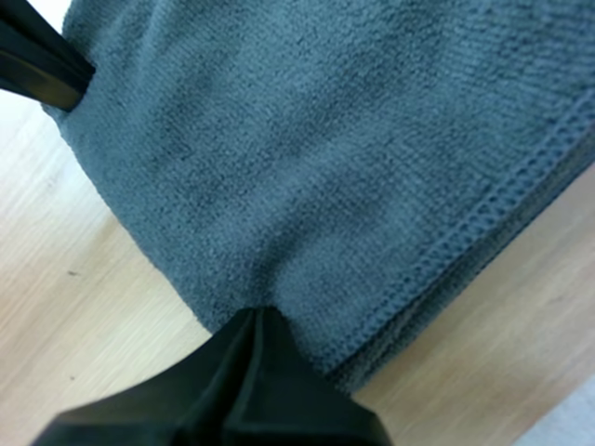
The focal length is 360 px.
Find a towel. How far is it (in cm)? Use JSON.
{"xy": [325, 150], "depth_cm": 10.9}
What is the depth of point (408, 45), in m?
0.10
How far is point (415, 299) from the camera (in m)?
0.09
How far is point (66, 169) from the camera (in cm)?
17.0
